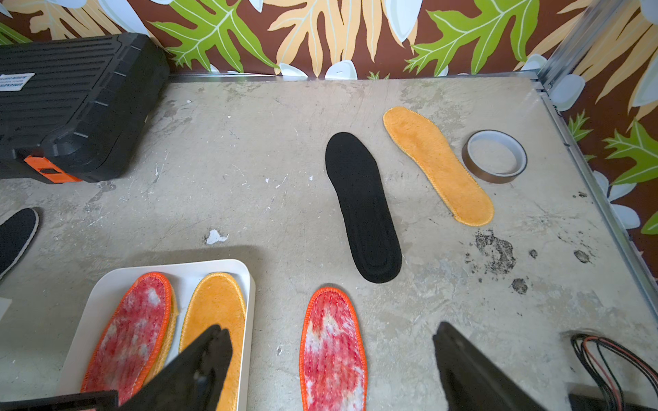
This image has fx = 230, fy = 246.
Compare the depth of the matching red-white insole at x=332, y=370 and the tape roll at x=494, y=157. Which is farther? the tape roll
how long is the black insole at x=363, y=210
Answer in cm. 23.7 centimeters
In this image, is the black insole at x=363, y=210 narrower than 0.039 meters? no
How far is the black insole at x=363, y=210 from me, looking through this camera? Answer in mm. 332 millimeters
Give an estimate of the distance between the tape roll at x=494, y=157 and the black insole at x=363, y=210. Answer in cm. 23.1 centimeters
